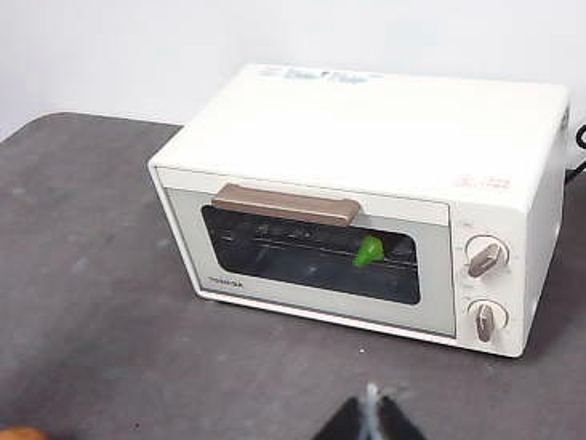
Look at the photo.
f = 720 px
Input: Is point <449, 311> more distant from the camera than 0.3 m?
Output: yes
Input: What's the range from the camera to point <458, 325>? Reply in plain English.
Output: Close to 0.662 m.
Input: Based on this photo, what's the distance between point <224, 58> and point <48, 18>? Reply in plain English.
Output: They're about 0.300 m apart.
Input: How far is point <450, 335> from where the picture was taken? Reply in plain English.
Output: Looks like 0.676 m.
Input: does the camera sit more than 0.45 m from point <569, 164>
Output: yes
